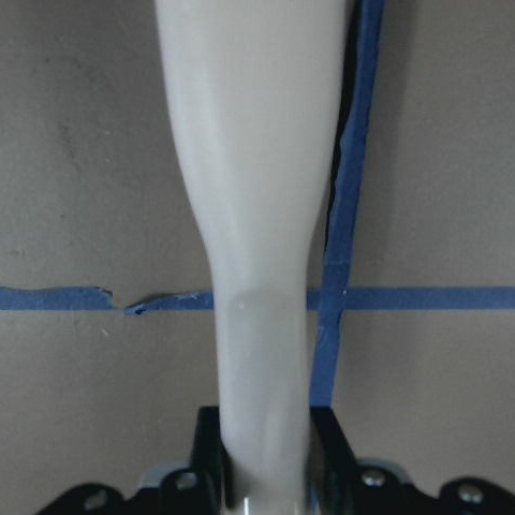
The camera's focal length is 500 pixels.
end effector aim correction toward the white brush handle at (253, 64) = Left 6 millimeters, then up 107 millimeters
